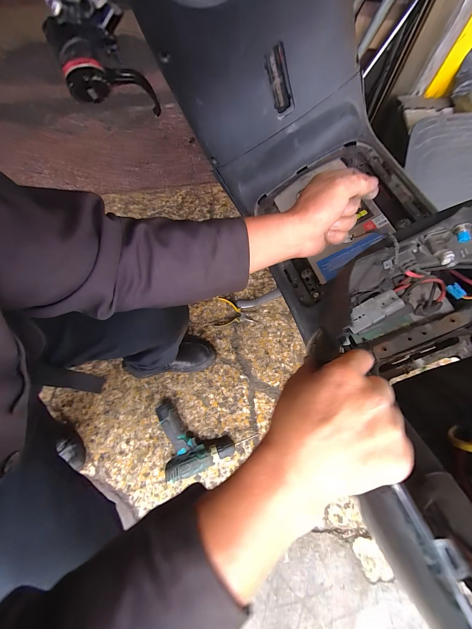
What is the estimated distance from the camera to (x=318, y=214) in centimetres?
26.9

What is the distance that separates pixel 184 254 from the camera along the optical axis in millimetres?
271

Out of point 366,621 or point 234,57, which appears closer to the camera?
point 234,57

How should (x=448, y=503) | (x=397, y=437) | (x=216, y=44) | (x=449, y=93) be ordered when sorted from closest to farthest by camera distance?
(x=397, y=437) < (x=448, y=503) < (x=216, y=44) < (x=449, y=93)

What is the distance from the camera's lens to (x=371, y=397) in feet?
0.553

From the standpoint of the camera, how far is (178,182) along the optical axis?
104.5cm

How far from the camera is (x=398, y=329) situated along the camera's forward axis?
0.476 metres

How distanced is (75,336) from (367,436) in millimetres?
355

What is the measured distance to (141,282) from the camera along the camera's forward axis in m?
0.275

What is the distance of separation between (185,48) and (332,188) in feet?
1.300

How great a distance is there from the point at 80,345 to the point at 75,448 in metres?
0.515

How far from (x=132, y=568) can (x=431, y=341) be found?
1.705ft

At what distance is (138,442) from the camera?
2.313 feet

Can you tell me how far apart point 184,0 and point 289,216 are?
1.217ft

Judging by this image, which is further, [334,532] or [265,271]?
[265,271]

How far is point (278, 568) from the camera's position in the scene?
1.989 feet

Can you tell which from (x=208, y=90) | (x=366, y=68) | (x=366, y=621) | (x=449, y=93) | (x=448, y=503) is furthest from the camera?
(x=366, y=68)

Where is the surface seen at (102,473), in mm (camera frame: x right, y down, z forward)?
(-374, 443, 680)

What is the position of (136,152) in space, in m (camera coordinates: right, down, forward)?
(-0.449, -0.735, 1.104)

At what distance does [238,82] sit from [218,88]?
1.56 inches

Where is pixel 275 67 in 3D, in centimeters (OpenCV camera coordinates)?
(7.6, -47.7, 46.9)

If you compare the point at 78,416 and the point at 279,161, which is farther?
the point at 78,416

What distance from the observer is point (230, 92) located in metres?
0.488
